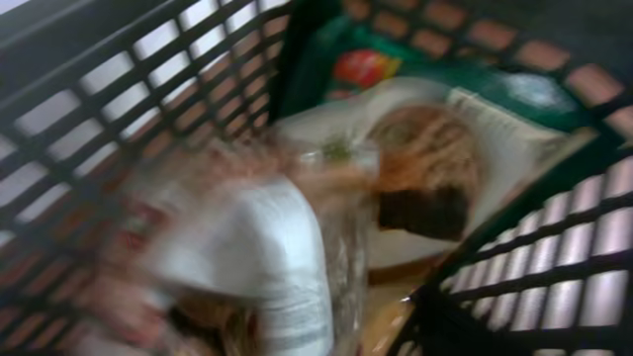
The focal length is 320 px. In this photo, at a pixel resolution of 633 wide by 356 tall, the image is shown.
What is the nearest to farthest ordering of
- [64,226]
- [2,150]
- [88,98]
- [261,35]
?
[2,150] → [88,98] → [64,226] → [261,35]

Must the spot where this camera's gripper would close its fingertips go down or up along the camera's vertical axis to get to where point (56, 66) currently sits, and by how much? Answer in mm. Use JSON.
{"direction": "up", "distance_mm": 89}

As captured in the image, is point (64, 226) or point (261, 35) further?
point (261, 35)

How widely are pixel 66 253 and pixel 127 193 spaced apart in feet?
0.17

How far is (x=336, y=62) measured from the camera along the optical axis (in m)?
0.19

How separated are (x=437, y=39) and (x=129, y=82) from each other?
0.648ft

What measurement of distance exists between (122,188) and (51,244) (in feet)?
0.17

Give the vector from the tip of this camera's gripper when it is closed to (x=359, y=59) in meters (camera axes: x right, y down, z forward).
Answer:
(0.025, -0.104, 0.093)

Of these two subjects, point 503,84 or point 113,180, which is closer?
point 503,84

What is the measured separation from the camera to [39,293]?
0.20m

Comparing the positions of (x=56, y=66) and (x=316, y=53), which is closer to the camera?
(x=56, y=66)

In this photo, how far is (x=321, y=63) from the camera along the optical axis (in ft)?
0.65

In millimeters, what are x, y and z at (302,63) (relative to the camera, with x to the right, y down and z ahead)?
(-10, -74, 206)

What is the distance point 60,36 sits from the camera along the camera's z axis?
6.04 inches

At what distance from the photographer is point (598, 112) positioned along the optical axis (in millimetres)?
185

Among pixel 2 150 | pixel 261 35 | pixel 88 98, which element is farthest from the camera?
pixel 261 35

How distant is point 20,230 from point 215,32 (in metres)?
0.17

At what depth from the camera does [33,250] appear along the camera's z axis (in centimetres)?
18.9

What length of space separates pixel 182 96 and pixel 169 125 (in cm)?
2.3

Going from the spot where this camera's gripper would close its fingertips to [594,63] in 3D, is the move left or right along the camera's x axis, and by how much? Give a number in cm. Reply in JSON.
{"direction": "right", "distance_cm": 16.3}

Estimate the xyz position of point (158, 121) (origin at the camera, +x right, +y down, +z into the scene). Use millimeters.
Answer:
(-112, -41, 226)

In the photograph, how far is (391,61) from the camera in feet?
0.60

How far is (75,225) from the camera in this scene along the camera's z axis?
0.21 m

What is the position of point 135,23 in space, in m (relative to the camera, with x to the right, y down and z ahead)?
(-0.103, -0.088, 0.179)

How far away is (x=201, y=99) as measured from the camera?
0.25m

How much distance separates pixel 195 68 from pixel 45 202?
12.5cm

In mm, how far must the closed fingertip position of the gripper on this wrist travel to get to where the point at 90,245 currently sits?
203
